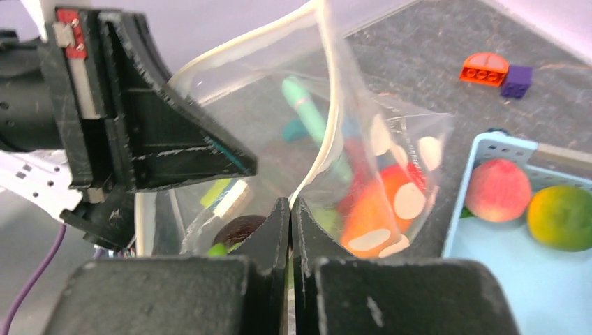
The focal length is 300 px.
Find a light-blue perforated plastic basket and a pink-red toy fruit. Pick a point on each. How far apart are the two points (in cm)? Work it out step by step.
Light-blue perforated plastic basket: pixel (543, 275), depth ≈ 35.1 cm
Pink-red toy fruit: pixel (500, 191), depth ≈ 34.7 cm
Difference in the image plane ≈ 11.3 cm
Depth difference = 35.1 - 34.7 = 0.4 cm
Straight-line distance = √(difference in the image plane² + depth difference²) = √(11.3² + 0.4²) = 11.3 cm
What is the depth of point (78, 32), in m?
0.132
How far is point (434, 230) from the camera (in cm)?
40.2
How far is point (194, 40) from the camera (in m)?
0.578
